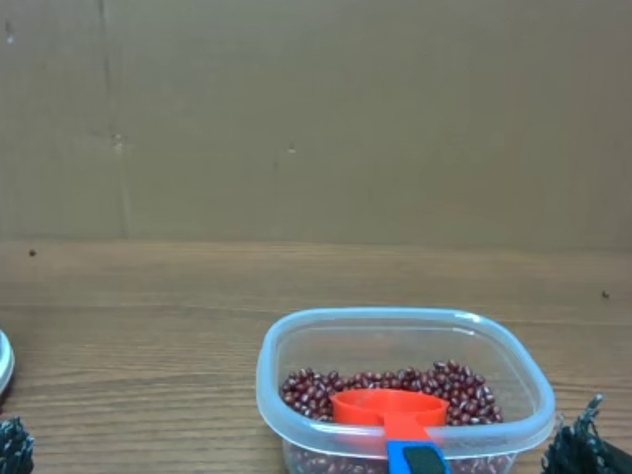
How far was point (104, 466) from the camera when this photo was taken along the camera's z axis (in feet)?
1.018

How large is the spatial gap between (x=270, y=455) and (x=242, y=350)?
0.374 ft

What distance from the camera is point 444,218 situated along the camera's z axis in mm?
627

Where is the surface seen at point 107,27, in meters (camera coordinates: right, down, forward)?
(-0.208, -0.209, 0.527)

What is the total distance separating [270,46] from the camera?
1.779 ft

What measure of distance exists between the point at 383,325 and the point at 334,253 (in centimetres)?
25.9

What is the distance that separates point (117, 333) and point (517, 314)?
0.362 m

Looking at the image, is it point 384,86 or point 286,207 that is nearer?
point 384,86

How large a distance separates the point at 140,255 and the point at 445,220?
0.350 meters

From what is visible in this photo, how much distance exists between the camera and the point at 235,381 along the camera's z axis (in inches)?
15.39

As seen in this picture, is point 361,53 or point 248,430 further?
point 361,53

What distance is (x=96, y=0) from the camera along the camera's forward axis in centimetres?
51.7

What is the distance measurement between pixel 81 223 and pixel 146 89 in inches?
7.01

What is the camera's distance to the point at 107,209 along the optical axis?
0.604m

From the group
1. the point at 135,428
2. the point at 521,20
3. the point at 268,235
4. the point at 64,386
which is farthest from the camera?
the point at 268,235

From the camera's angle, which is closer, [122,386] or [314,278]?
[122,386]

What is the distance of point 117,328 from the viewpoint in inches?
17.49

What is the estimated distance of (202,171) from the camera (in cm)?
59.1

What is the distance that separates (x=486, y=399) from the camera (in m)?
0.334

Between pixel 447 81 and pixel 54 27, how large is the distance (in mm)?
401

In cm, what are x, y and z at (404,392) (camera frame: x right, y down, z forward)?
(5.4, 9.6, 32.7)

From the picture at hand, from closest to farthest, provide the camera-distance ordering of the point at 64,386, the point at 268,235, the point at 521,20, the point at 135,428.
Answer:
the point at 135,428, the point at 64,386, the point at 521,20, the point at 268,235

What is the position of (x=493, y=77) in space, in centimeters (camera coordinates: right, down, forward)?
(18.2, -16.4, 56.4)
